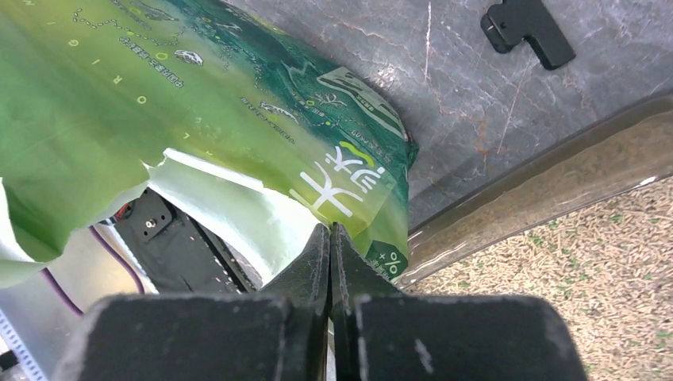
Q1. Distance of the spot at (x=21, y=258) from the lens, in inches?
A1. Roughly 3.9in from the viewpoint.

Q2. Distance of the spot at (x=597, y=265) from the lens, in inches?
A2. Roughly 11.2in from the viewpoint.

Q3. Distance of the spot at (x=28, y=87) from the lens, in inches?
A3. Roughly 4.7in from the viewpoint.

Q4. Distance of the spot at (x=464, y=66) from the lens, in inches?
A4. Roughly 11.7in from the viewpoint.

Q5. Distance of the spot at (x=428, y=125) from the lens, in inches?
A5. Roughly 12.4in from the viewpoint.

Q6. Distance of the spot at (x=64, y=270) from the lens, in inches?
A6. Roughly 20.7in from the viewpoint.

